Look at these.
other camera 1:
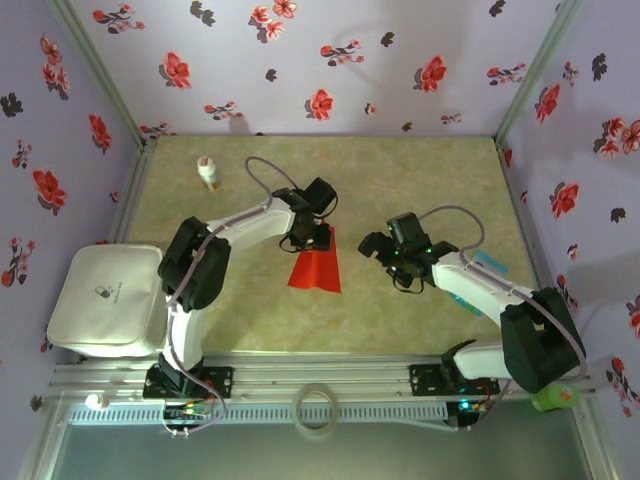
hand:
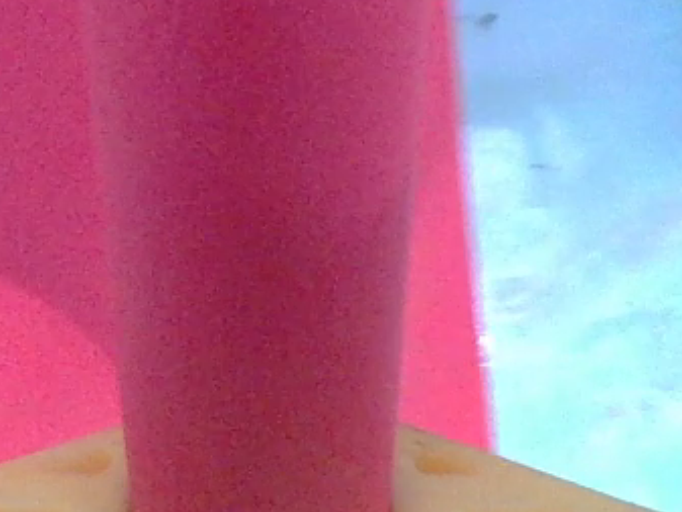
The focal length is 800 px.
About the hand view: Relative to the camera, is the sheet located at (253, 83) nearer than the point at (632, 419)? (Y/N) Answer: Y
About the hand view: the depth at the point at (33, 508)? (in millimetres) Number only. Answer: 71
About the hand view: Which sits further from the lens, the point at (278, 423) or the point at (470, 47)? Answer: point at (470, 47)
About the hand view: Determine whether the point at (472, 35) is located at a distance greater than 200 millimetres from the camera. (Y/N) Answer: N
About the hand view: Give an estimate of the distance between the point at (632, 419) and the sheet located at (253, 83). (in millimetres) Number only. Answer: 150
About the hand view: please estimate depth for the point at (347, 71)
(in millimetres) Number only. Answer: 43
